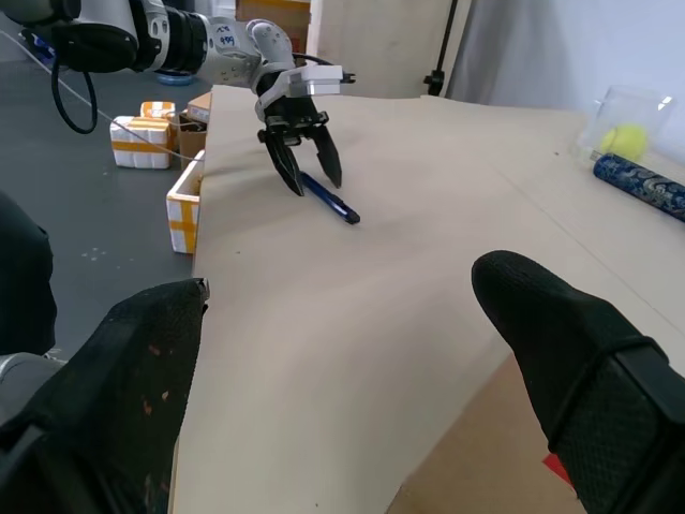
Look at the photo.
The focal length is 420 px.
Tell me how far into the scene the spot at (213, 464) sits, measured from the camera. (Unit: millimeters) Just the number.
220
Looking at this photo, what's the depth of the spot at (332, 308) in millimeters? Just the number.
320
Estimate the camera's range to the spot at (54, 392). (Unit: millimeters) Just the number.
58
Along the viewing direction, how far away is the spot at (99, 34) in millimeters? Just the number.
309
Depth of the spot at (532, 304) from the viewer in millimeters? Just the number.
81
